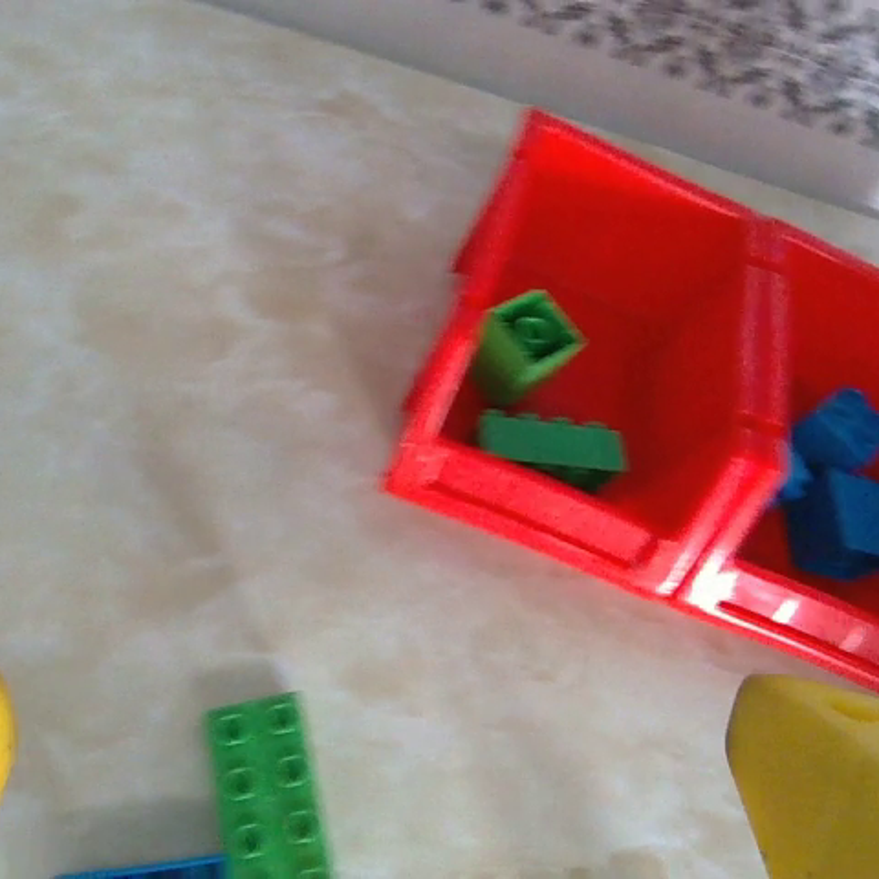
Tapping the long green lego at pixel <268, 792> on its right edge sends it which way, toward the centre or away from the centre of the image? away from the centre
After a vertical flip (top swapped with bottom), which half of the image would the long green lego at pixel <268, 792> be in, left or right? left
